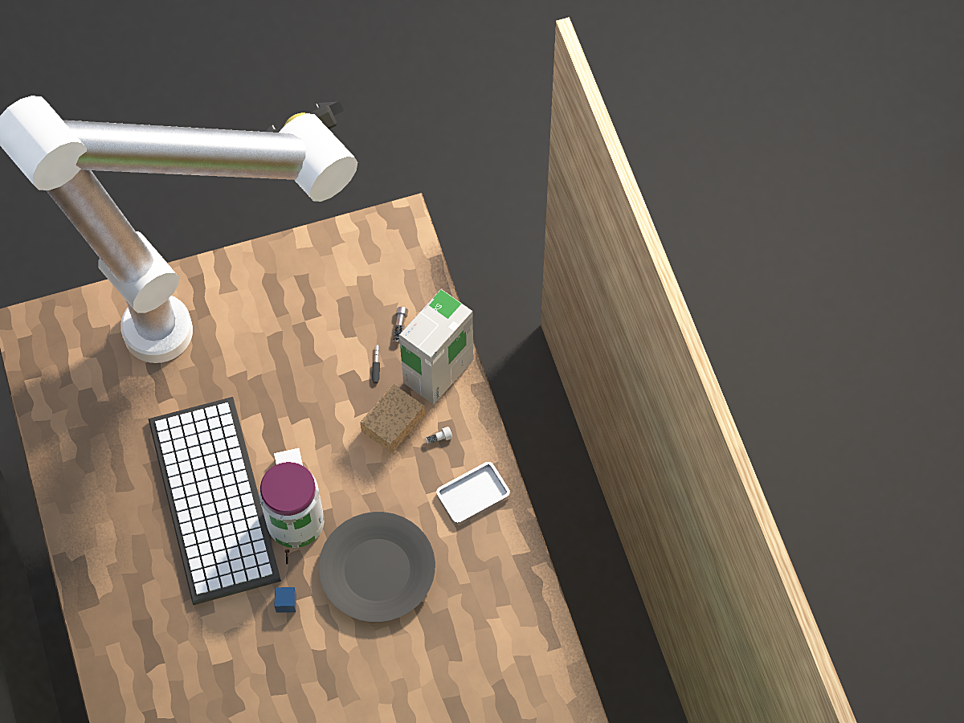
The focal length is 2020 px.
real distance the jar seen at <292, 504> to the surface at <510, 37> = 5 feet.
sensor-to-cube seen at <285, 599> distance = 9 feet.
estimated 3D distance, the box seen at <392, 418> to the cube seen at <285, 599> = 1 foot.
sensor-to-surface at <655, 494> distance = 10 feet.
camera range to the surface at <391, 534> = 10 feet.
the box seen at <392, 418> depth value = 10 feet.
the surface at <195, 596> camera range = 10 feet.
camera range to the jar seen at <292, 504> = 9 feet.
